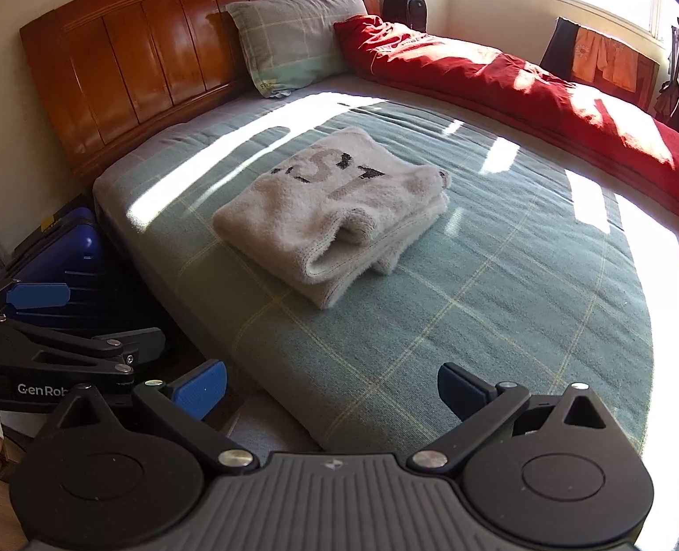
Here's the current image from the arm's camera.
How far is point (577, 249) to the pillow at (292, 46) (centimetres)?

100.4

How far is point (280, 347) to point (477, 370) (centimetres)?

21.3

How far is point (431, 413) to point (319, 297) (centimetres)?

16.9

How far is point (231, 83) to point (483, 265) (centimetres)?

100.0

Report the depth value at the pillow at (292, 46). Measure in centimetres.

89.0

